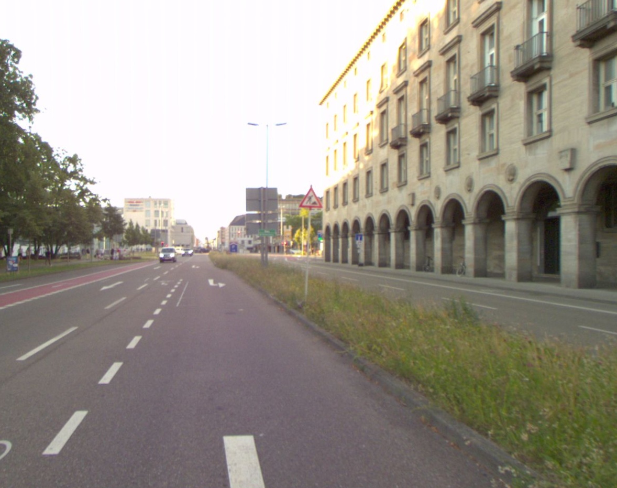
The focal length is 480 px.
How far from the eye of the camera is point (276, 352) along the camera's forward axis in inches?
298

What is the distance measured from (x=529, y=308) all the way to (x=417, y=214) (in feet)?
65.8

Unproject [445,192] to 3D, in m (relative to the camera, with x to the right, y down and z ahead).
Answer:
(7.74, -3.13, 31.88)

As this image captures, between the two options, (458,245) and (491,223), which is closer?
(491,223)

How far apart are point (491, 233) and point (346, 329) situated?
28.5 metres

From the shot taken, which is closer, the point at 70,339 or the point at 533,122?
the point at 70,339

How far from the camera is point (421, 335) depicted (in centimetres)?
765

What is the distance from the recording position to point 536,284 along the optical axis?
24340 millimetres

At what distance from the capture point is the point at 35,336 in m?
8.54

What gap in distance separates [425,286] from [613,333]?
12.2 metres

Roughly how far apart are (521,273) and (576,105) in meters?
7.67

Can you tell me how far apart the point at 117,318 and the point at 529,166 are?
66.7ft

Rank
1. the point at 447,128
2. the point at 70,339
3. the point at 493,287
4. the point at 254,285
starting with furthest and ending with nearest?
the point at 447,128 → the point at 493,287 → the point at 254,285 → the point at 70,339

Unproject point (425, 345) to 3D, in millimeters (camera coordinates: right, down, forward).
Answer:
(1445, 1380, 6961)

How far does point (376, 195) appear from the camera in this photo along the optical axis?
43.5 m

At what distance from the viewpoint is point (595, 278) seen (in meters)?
21.8

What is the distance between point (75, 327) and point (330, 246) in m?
51.7

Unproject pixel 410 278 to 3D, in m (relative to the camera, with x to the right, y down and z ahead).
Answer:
(5.61, 2.08, 30.89)

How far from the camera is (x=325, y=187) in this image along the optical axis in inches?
2398

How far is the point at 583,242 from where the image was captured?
21.6m

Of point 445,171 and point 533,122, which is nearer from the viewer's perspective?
point 533,122

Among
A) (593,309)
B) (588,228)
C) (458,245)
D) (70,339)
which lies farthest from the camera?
(458,245)

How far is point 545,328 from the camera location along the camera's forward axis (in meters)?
11.9
